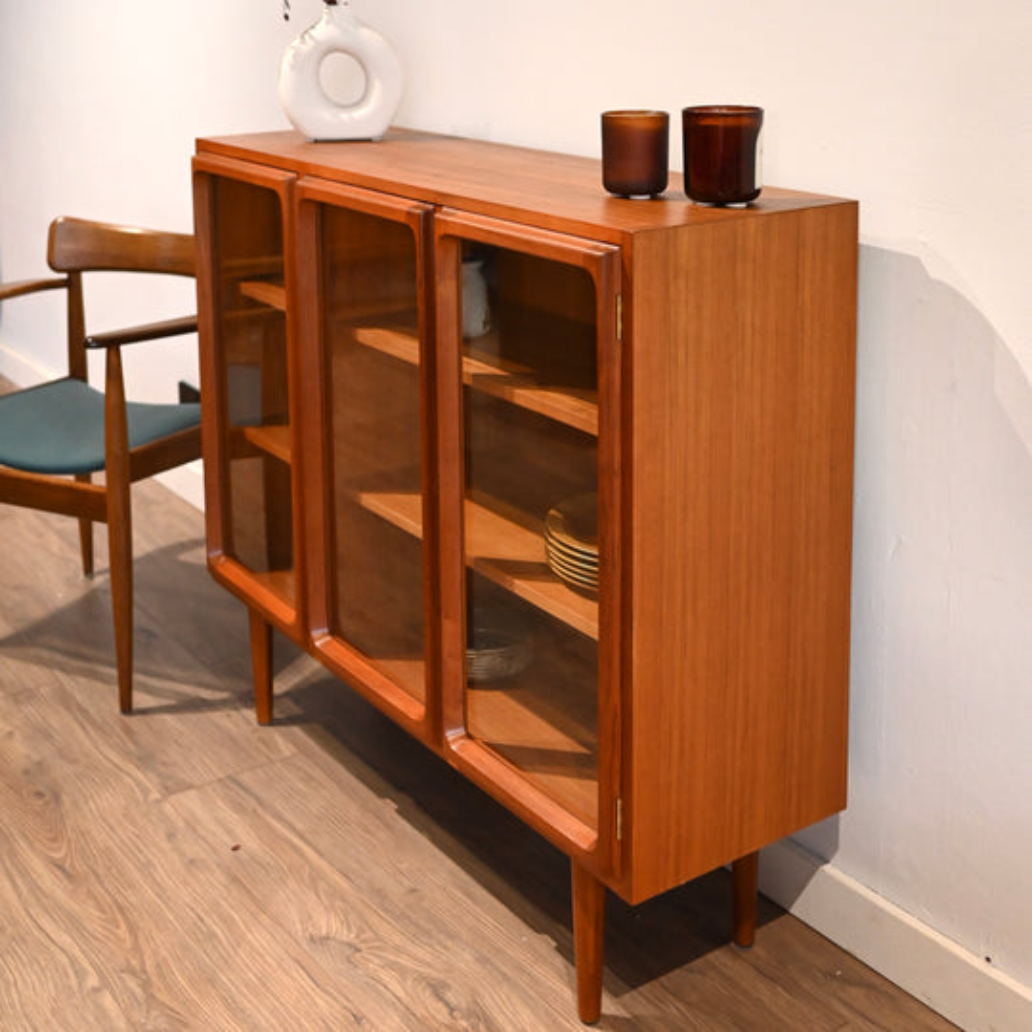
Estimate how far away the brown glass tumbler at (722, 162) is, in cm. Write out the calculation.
Endpoints: (722, 105), (722, 207)
Real size ≈ 11.0 cm
Size in the image = 207 − 105 = 102 px
Focal length ≈ 1430 px
Distance = focal length × real size / size in the image = 1430 × 11.0 / 102 = 154.2 cm
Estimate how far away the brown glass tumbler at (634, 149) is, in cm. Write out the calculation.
Endpoints: (634, 110), (634, 197)
Real size ≈ 9.8 cm
Size in the image = 197 − 110 = 87 px
Distance = focal length × real size / size in the image = 1430 × 9.8 / 87 = 161.1 cm
